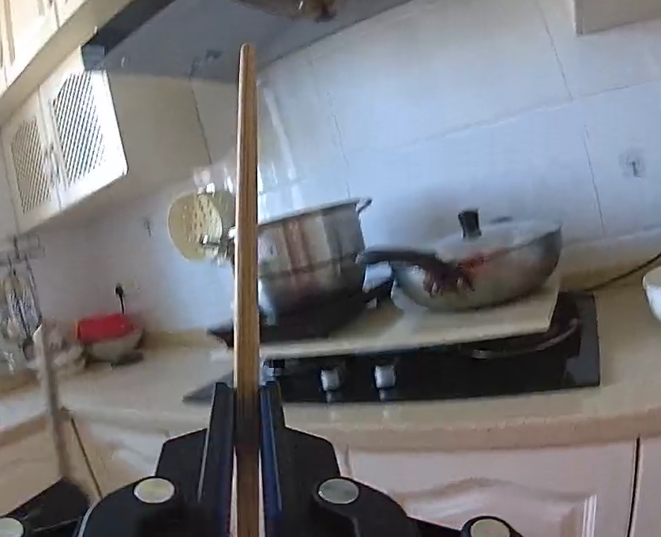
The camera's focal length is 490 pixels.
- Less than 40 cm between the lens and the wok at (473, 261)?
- nope
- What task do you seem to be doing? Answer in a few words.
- Handling a thin wooden stick
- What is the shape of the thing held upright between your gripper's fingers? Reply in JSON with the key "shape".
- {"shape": "long, thin stick"}
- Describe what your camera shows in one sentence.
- A black gripper holds a thin wooden stick upright in a kitchen, with metal cookware over a black stove, pale cabinets and a white tiled wall behind it.
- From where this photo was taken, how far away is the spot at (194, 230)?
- 147.4 cm
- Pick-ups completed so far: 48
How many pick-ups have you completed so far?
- I have completed 48 pick-ups so far.
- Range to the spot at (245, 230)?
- 13.0 cm
